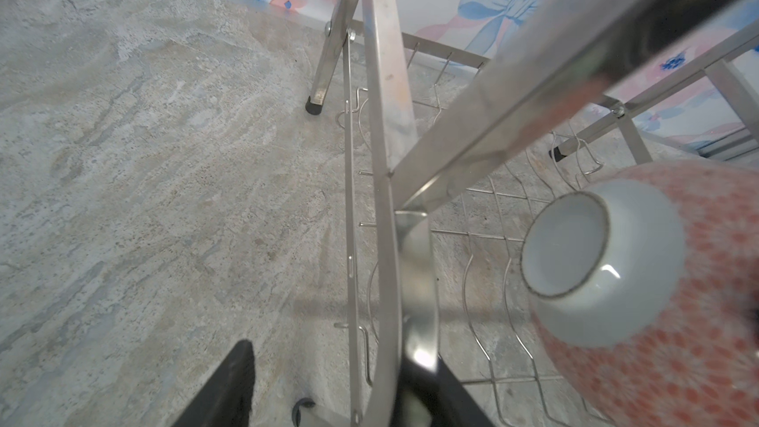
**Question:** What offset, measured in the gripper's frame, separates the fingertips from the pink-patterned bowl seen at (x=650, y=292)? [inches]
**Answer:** Right: 4.2 inches, up: 0.5 inches and forward: 0.4 inches

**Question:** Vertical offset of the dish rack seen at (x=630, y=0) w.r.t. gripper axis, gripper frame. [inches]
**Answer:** Up: 3.6 inches

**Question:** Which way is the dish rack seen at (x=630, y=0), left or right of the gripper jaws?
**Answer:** Right

